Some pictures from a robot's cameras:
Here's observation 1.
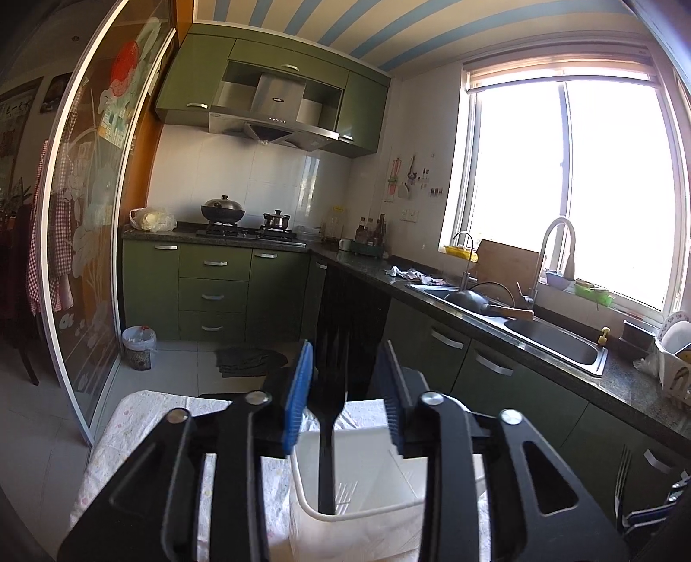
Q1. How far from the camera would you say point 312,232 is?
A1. 2.26 metres

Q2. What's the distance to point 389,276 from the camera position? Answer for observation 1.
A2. 1.23 metres

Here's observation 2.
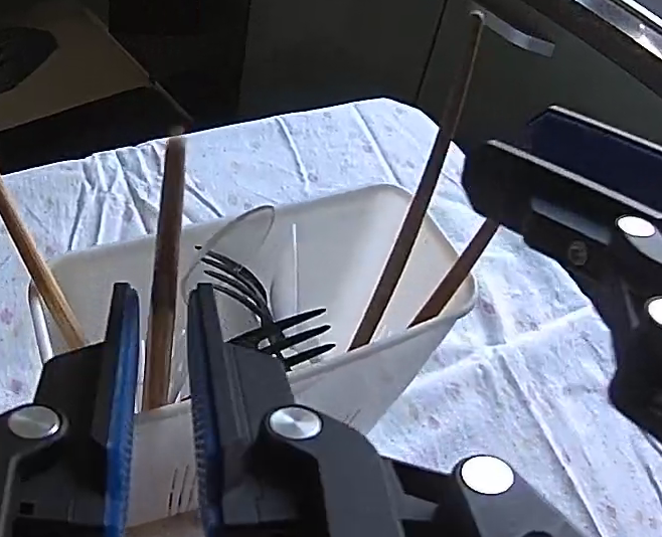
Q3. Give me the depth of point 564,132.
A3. 0.17 metres

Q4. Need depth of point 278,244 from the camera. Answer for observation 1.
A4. 1.67 metres

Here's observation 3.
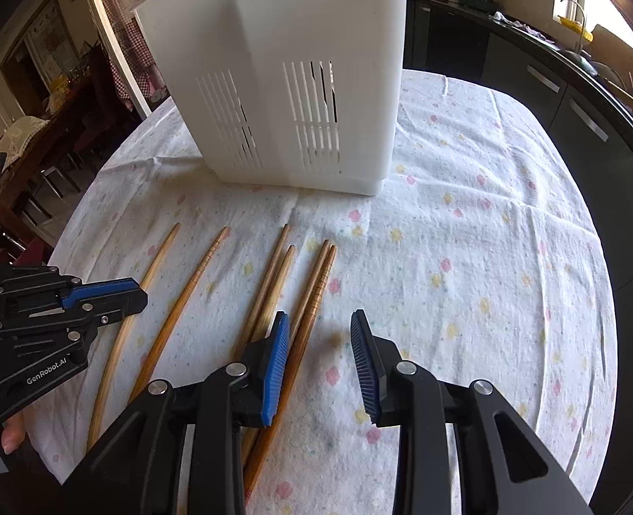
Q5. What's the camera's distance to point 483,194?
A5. 0.16 metres

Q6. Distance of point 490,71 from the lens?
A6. 0.54 metres

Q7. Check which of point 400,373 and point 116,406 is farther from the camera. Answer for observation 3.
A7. point 116,406

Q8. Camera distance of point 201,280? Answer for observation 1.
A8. 1.50 metres

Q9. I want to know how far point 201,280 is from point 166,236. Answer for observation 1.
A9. 0.36 metres

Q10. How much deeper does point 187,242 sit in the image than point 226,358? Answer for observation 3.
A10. 0.04 metres

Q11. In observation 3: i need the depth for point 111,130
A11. 1.14 metres

